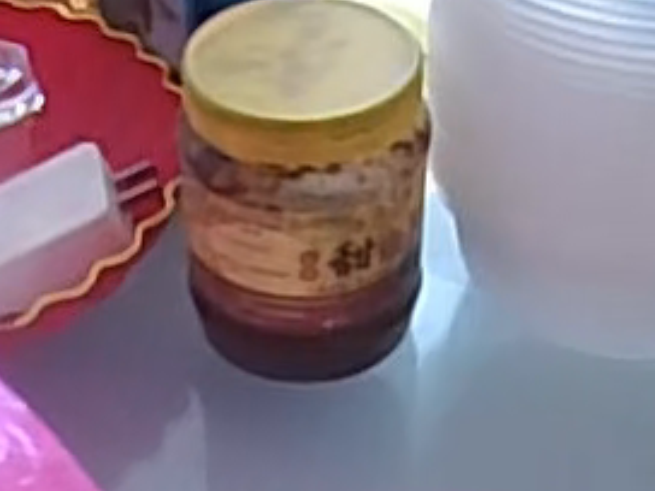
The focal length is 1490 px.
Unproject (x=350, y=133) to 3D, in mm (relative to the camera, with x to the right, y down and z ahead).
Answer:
(6, -31, 418)

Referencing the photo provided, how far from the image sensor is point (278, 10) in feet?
1.514

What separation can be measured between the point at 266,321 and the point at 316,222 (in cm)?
4.3

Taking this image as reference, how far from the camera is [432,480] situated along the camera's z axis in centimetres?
55.5

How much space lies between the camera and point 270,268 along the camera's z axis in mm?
440

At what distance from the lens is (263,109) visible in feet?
1.369

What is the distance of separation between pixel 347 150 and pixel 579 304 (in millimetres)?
104

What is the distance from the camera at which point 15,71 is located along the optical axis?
50.3 cm

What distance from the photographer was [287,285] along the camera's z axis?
1.457ft

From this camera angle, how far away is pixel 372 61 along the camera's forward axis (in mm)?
437

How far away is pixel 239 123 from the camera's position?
1.369 feet

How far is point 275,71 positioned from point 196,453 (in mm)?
166

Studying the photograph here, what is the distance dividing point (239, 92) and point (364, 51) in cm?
4.3

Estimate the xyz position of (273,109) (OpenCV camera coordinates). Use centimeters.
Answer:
(-1.5, -3.8, 41.7)

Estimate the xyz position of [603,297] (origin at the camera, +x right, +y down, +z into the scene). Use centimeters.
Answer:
(8.5, 1.6, 47.4)

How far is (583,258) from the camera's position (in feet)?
1.536

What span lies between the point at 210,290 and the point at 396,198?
6.9 cm
